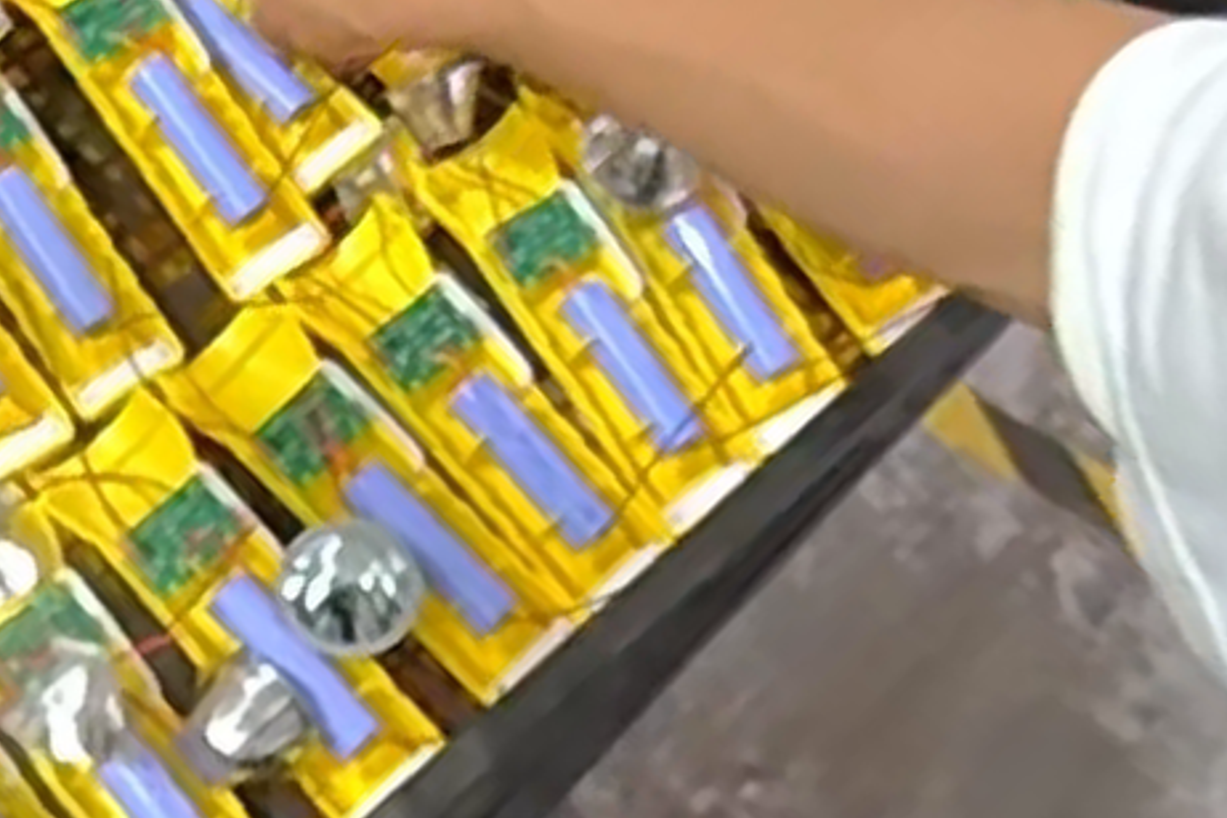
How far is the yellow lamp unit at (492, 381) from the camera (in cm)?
62.0
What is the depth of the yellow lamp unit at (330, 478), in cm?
60.2
